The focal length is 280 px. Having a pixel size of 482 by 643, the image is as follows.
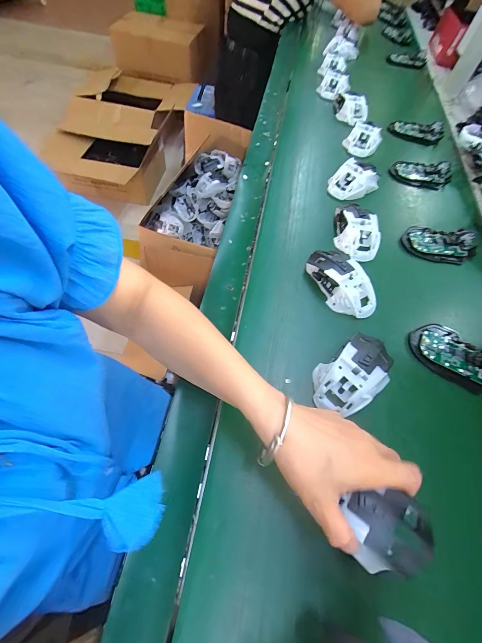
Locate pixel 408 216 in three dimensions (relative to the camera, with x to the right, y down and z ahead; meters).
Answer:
(0.296, -0.186, 0.505)

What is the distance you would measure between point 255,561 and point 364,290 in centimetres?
33.4

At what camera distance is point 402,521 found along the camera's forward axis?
0.220 m

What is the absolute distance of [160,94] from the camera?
177.7 cm

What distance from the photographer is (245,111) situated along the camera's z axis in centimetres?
111.3

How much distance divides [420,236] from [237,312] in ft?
1.104

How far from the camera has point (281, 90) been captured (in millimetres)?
717

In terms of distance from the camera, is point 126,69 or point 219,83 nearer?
point 219,83

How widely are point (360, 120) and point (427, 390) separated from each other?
57.1 centimetres

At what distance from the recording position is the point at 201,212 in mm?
942

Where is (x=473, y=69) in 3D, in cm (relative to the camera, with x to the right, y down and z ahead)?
(57.8, -62.6, 72.0)

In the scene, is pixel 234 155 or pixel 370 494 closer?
pixel 370 494

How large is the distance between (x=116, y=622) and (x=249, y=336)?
0.288m

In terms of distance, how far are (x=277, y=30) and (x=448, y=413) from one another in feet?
3.898

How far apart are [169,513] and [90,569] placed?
0.187 m

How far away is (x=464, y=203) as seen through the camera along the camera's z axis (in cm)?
54.5

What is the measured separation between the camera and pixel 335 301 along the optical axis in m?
0.389

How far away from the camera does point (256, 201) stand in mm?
492

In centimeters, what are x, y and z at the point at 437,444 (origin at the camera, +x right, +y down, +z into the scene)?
(23.2, 14.4, 33.3)

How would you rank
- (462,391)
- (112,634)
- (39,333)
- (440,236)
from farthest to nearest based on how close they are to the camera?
1. (440,236)
2. (462,391)
3. (112,634)
4. (39,333)

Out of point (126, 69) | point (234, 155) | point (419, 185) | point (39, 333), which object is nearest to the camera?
point (39, 333)

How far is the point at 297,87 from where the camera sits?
2.460 ft

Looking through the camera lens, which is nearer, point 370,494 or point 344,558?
point 370,494
